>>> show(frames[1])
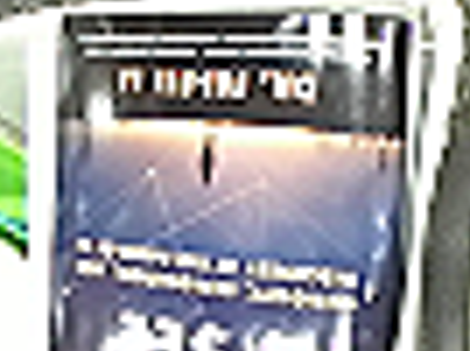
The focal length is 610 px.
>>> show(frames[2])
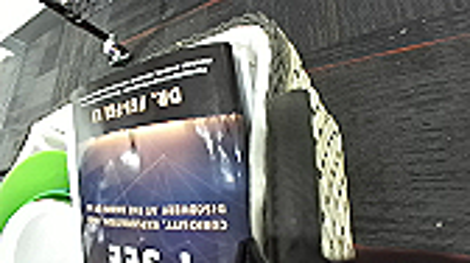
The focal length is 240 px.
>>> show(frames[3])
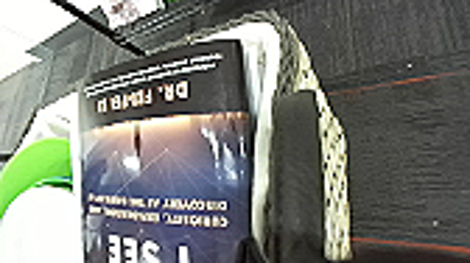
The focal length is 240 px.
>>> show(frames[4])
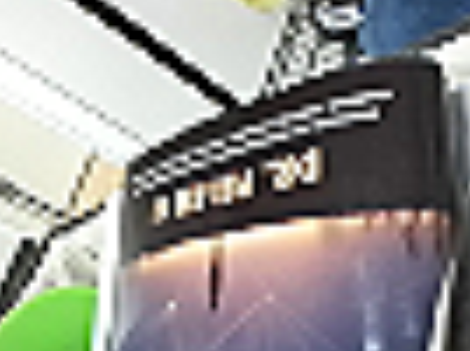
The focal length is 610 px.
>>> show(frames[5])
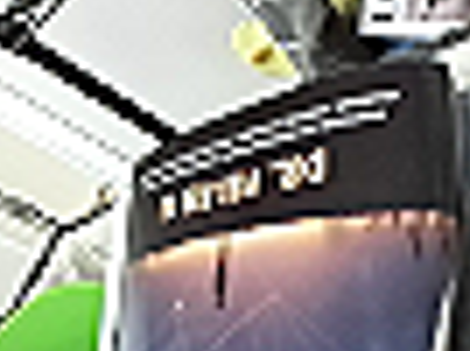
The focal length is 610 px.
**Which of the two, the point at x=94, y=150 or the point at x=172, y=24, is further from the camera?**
The point at x=94, y=150.

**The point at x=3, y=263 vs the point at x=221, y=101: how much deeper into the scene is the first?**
1.42 m.

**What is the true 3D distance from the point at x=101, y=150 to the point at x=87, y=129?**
0.07 m.

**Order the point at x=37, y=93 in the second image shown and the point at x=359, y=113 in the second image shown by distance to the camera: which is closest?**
The point at x=359, y=113 in the second image shown.

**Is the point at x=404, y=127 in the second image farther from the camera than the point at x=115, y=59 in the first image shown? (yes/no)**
Yes.

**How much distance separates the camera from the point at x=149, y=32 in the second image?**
0.85 m.

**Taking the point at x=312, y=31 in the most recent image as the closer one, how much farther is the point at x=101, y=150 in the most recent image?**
1.09 m.

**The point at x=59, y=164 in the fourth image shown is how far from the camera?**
3.11 m.

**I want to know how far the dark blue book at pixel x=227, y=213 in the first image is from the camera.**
0.25 m.

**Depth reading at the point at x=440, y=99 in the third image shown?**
0.48 m.

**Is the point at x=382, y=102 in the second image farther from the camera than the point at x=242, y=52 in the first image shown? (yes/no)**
Yes.

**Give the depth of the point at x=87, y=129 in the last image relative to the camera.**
1.75 m.

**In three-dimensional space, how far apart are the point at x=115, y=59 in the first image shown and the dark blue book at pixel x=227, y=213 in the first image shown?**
0.08 m.

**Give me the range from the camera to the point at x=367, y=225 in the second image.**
0.38 m.

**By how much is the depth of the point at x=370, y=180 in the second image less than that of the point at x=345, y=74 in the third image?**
0.20 m.

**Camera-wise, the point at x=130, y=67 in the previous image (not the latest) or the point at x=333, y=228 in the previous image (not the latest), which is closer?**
The point at x=333, y=228 in the previous image (not the latest).

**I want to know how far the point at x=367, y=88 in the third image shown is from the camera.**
0.56 m.

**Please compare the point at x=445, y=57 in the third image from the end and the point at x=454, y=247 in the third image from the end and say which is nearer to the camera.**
The point at x=454, y=247 in the third image from the end.

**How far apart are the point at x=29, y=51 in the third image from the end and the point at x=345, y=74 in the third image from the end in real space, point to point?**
1.88 m.

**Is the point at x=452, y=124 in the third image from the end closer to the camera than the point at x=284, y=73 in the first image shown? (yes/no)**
No.

